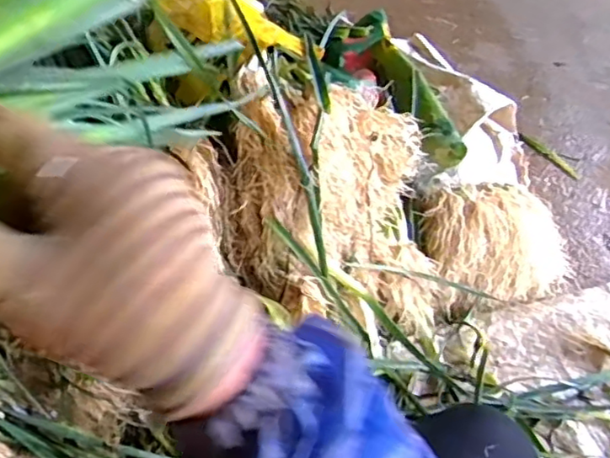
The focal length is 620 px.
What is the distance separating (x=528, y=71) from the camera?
1.450 meters

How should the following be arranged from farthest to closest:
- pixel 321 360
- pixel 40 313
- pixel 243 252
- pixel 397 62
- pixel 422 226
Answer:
pixel 397 62
pixel 422 226
pixel 243 252
pixel 321 360
pixel 40 313

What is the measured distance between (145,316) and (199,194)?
1.619 ft

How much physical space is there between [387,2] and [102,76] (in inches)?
53.80

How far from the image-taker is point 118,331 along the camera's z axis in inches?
8.70

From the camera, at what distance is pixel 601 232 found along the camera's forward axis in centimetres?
115.7

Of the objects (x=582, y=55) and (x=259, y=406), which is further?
(x=582, y=55)

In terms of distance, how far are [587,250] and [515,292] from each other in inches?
8.21

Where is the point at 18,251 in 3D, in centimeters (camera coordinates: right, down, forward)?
(-9.7, 0.8, 21.1)

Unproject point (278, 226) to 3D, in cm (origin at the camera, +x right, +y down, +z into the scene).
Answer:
(-3.3, -0.3, 77.0)

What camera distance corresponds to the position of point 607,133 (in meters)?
1.321

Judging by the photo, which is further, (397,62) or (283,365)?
(397,62)

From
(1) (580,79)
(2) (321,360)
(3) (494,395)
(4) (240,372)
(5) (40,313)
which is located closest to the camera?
(5) (40,313)

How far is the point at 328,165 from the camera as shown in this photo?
746 mm

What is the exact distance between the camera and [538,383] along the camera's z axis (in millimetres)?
925

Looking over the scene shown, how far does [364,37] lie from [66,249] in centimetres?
108.5

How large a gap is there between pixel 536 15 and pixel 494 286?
0.911m

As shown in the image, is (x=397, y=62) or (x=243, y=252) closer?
(x=243, y=252)

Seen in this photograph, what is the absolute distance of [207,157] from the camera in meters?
0.729

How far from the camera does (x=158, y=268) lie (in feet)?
0.747

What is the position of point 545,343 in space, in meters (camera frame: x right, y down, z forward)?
(0.380, 0.180, 0.982)

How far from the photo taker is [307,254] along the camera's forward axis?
2.573 feet

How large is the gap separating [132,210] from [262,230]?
0.527 metres
